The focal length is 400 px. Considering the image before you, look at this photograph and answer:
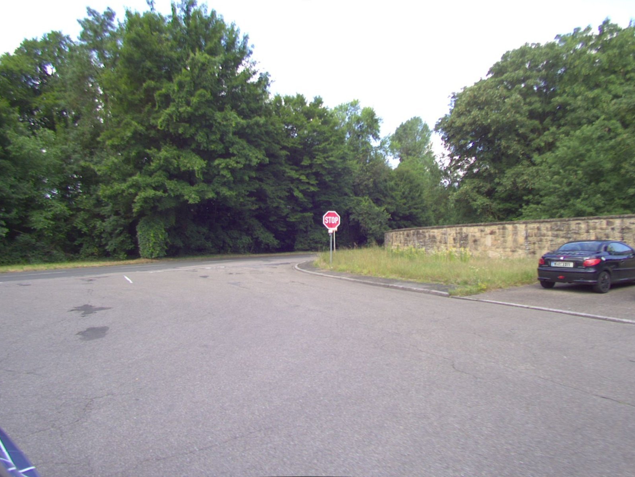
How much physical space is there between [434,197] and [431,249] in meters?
20.4

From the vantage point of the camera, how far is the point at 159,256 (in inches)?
1128

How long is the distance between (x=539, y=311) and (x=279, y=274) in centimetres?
1226

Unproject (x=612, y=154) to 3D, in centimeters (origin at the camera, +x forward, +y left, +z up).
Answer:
(2606, -1913, 531)

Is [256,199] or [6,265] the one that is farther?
[256,199]

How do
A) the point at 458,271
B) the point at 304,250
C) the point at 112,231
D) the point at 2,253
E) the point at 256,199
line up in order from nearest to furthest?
1. the point at 458,271
2. the point at 2,253
3. the point at 112,231
4. the point at 256,199
5. the point at 304,250

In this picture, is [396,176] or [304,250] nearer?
[304,250]

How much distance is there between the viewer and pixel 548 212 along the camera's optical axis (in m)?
27.9

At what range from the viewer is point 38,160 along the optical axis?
25972mm

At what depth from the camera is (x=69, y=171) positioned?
28480 millimetres

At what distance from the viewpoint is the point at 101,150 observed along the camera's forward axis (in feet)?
102

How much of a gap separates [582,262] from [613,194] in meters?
20.0

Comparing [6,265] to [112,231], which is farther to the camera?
[112,231]

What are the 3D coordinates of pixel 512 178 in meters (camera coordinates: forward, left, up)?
(34.08, -16.59, 4.97)

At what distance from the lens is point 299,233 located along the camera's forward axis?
4490cm

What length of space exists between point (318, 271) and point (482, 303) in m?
10.2

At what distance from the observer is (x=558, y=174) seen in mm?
28430

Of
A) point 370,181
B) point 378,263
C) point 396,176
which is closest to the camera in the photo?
point 378,263

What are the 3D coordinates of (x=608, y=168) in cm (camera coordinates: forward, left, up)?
(2488, -1797, 420)

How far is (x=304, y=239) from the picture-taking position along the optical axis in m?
45.2

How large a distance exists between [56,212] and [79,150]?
7.59m

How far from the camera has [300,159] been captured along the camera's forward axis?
40.9 metres

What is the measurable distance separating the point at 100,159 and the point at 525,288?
2901 centimetres
